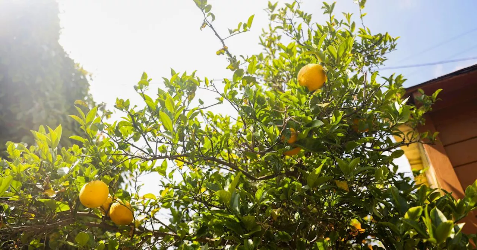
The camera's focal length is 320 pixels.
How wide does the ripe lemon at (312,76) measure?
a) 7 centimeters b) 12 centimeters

a) 7 centimeters

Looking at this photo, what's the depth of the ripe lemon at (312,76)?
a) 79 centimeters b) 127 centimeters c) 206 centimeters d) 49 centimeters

a) 79 centimeters

